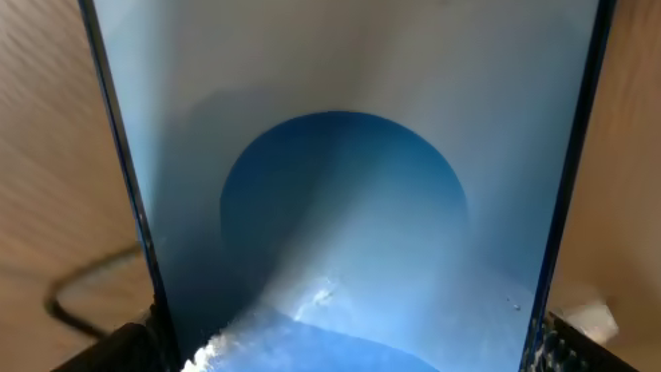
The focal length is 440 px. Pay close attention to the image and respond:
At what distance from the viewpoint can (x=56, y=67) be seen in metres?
0.14

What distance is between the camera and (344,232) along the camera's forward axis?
3.03 inches

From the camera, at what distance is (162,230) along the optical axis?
81 millimetres

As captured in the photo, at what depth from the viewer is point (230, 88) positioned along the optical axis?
2.70 inches

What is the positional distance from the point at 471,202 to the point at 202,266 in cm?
5.1

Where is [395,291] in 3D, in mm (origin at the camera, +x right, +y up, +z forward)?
(12, -20, 81)

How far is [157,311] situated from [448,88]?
0.244ft

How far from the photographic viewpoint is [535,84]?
0.06 m

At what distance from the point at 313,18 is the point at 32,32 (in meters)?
0.11

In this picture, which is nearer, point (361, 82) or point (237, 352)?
point (361, 82)

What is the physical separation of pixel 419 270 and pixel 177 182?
4.6cm

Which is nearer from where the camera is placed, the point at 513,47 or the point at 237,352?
the point at 513,47

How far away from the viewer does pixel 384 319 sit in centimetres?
8.4

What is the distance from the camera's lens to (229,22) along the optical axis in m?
0.06

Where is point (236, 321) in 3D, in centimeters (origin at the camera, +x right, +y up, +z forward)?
(-1.9, -2.7, 8.9)

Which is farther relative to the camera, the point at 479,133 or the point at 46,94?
the point at 46,94

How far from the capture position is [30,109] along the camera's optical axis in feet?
0.48

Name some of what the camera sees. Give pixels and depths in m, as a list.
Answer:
- phone (343, 209): 0.075 m
